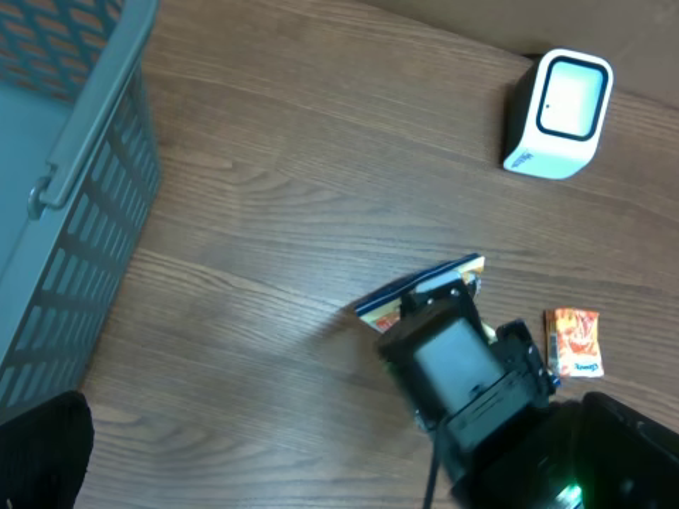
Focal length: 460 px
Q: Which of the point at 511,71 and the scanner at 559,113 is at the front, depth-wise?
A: The scanner at 559,113.
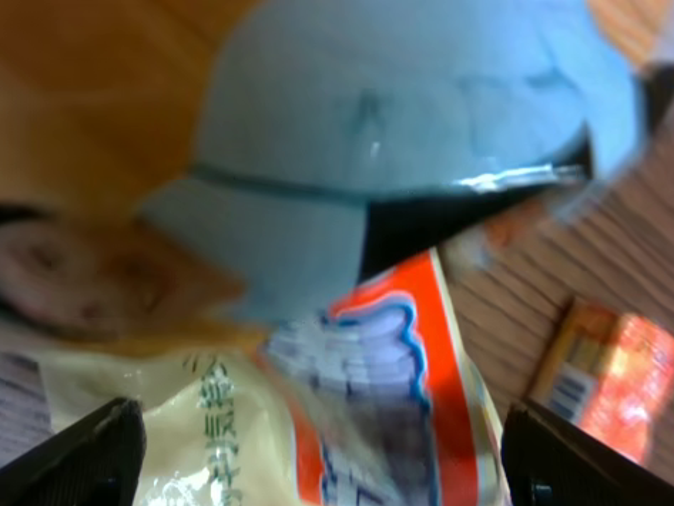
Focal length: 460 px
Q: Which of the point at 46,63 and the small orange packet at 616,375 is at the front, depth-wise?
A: The point at 46,63.
